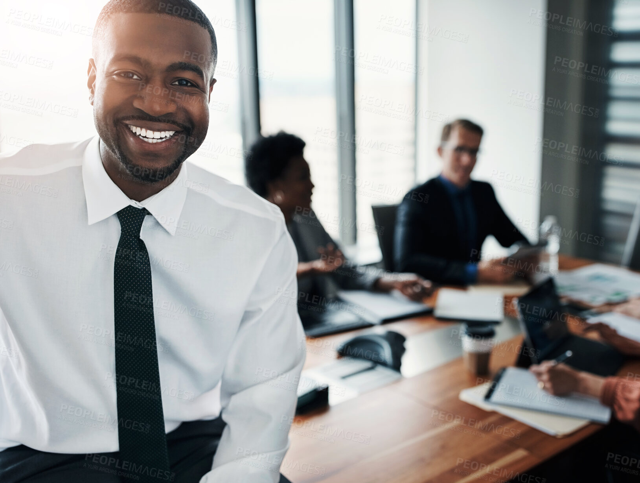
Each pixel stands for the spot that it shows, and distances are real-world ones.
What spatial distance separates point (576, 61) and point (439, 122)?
997 mm

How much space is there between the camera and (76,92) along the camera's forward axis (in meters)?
2.66

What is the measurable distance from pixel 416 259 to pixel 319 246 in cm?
49

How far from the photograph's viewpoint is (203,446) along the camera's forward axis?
3.92 feet

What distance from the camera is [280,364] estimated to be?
3.99ft

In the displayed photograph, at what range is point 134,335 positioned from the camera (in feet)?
3.49

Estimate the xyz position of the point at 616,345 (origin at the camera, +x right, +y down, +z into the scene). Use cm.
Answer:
(91, 32, 170)

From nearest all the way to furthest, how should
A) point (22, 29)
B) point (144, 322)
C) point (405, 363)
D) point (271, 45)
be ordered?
point (144, 322) < point (405, 363) < point (22, 29) < point (271, 45)

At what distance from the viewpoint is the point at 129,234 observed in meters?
1.08

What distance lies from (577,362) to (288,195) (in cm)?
127

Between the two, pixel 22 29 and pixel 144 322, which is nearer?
pixel 144 322

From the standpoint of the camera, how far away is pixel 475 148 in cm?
281

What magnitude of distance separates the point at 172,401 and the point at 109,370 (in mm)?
150

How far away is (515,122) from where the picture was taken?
147 inches

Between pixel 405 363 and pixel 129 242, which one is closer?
pixel 129 242

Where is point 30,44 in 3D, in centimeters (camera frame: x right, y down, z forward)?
(-131, -89, 251)

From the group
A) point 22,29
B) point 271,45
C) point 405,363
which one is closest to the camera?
point 405,363

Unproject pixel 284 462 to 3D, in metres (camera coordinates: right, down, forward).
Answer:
(-0.08, 0.48, 1.21)

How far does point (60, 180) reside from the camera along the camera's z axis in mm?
1129

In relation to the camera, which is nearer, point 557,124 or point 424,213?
point 424,213

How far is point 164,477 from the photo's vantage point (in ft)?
3.52

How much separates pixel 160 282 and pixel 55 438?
1.18ft

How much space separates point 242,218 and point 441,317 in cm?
99
